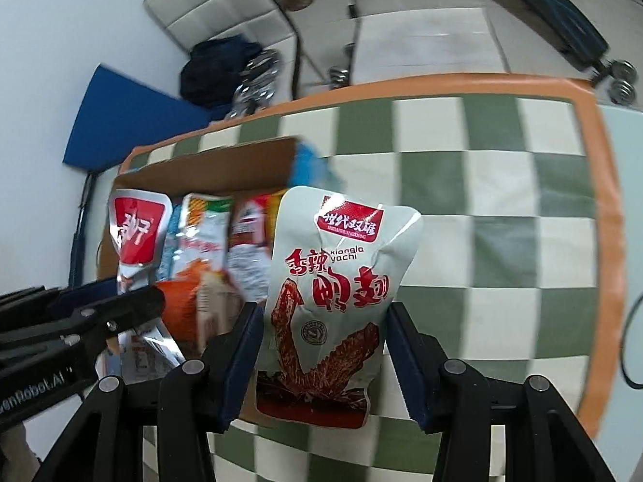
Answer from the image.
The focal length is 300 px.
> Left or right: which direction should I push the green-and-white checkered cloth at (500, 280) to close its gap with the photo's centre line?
left
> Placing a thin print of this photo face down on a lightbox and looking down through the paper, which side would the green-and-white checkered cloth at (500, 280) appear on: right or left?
left
